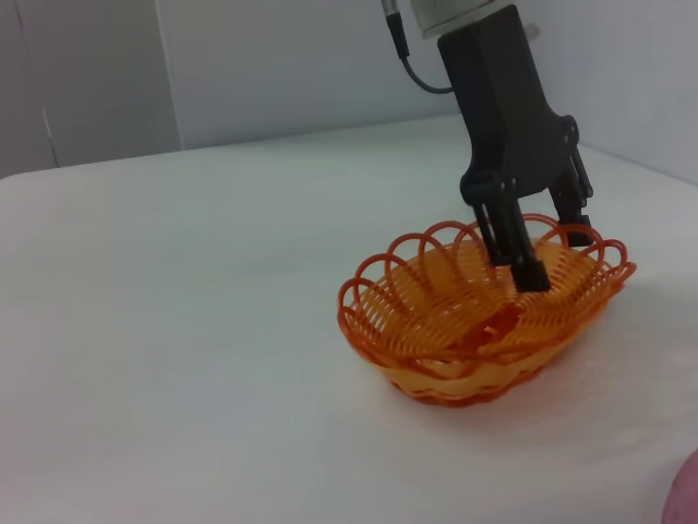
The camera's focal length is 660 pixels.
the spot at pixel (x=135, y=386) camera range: 34.9 centimeters.
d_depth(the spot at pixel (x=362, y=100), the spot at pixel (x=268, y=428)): 53.2 centimeters.
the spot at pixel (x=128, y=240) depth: 53.8 centimeters.
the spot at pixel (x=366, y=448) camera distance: 29.6 centimeters.
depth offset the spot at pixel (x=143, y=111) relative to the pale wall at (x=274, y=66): 28.0 centimeters.
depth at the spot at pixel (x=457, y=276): 40.7 centimeters.
